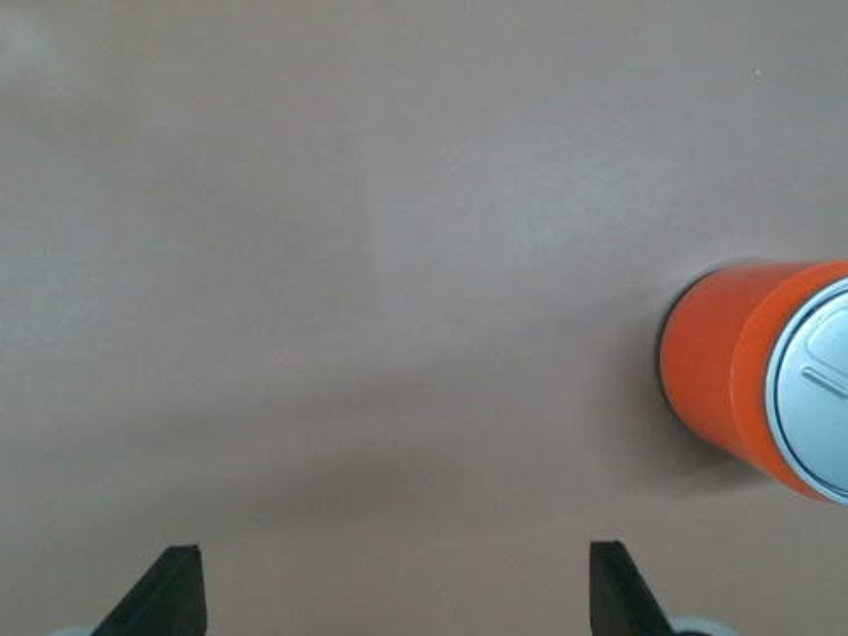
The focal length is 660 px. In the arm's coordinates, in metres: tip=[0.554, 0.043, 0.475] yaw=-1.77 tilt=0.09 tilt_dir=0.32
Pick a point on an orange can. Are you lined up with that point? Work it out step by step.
Orange can: at (818, 381)
Where the gripper would land: (446, 354)
Gap right in the picture ≈ 0.256 m
Gap up in the picture ≈ 0.000 m
Picture right, in the arm's axes = (cos(yaw), sin(yaw)) = (cos(-1.77), sin(-1.77)) = (-0.198, -0.980)
Picture up, in the arm's axes = (-sin(yaw), cos(yaw)) = (0.980, -0.198)
Move = gap right × picture right + gap up × picture up = 0.256 × (-0.198, -0.980) + 0.000 × (0.980, -0.198) = (-0.051, -0.251) m
New position = tip + move = (0.554, 0.043) + (-0.051, -0.251) = (0.503, -0.208) m
Distance to move = √((-0.051)² + (-0.251)²) = 0.256 m
Lined up (within 0.02 m)? 0.256 ≥ 0.02, so no
